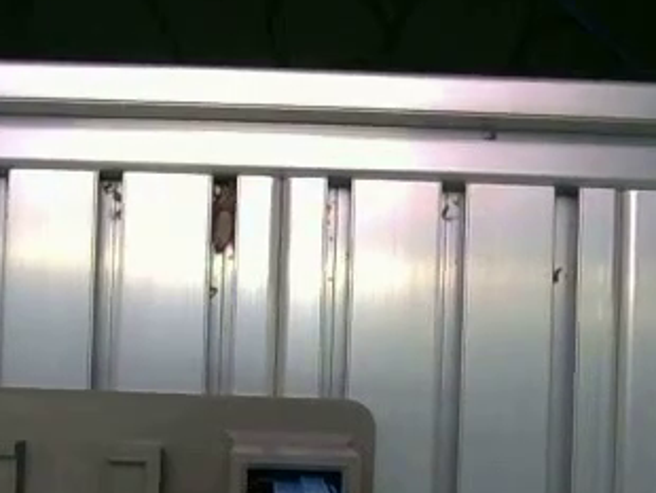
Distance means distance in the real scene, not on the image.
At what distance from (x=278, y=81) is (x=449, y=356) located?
11.3 cm

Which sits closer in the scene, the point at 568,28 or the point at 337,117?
the point at 337,117

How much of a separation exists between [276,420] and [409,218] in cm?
8.5

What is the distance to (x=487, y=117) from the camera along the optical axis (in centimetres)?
30.6

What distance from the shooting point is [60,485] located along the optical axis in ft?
0.882

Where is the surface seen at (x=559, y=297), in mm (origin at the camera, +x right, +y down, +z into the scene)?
(82, 18, 304)

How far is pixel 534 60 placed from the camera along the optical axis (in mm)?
1207

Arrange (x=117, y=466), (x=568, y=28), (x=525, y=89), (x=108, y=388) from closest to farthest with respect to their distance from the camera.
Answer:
(x=117, y=466), (x=108, y=388), (x=525, y=89), (x=568, y=28)

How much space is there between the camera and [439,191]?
304 millimetres

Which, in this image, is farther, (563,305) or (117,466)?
(563,305)

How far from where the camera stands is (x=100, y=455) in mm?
271

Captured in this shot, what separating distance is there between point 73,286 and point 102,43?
95.0cm

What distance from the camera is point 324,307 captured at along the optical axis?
296 millimetres

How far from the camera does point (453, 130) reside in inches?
12.07

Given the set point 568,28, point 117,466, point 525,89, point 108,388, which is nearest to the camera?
point 117,466

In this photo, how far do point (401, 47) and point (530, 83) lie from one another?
2.988 feet

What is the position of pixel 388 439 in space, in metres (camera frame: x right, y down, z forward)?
(0.021, 0.067, 0.290)

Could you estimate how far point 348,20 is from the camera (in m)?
1.192

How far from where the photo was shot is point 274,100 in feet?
0.986

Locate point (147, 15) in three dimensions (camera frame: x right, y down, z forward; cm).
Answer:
(-24.9, -31.3, 117.4)

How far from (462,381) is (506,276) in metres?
0.040

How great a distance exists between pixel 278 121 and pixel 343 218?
4.1 cm
